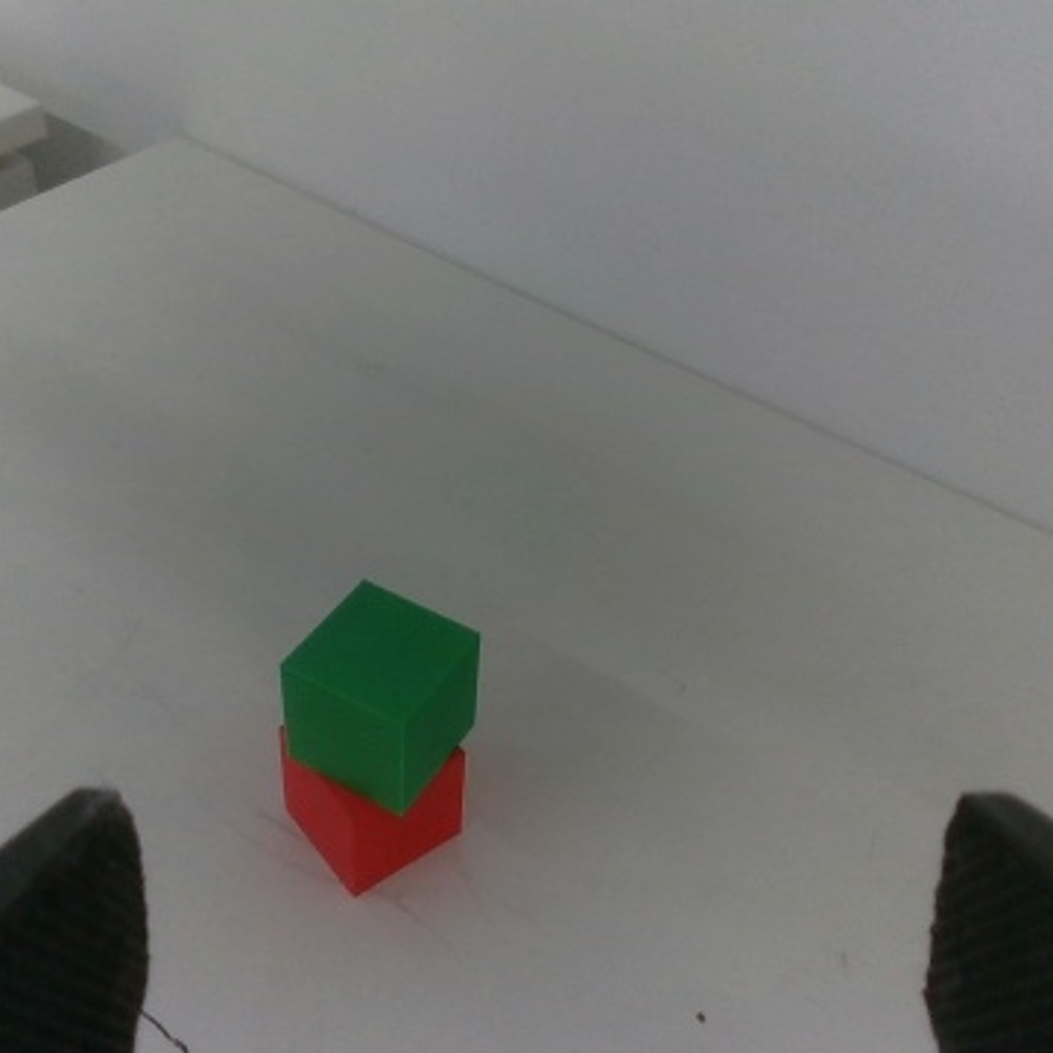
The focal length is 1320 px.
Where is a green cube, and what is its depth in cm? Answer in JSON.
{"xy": [378, 674], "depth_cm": 44.8}
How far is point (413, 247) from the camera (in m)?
0.831
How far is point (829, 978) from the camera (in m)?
0.482
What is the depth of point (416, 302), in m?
0.780
